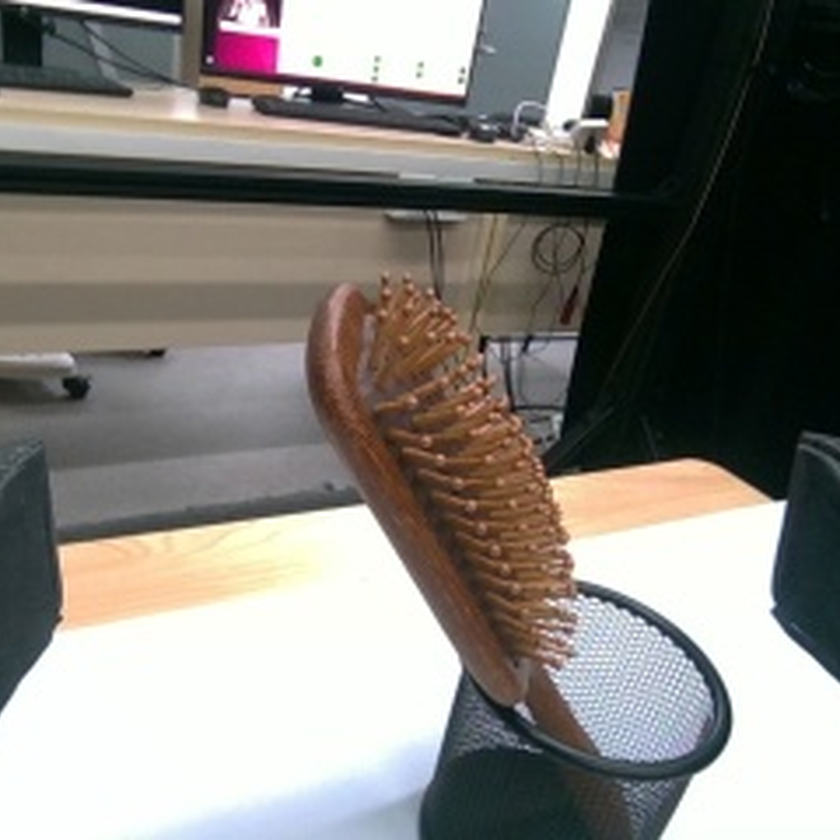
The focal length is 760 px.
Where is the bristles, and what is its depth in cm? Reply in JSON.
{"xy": [477, 474], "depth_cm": 19.7}
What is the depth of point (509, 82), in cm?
459.4
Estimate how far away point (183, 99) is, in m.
1.477
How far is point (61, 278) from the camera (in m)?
1.314
